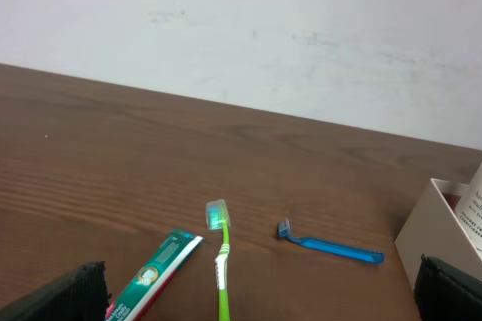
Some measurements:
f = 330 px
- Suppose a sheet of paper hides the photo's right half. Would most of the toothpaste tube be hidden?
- No
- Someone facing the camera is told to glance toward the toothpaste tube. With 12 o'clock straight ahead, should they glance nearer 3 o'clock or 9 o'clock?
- 3 o'clock
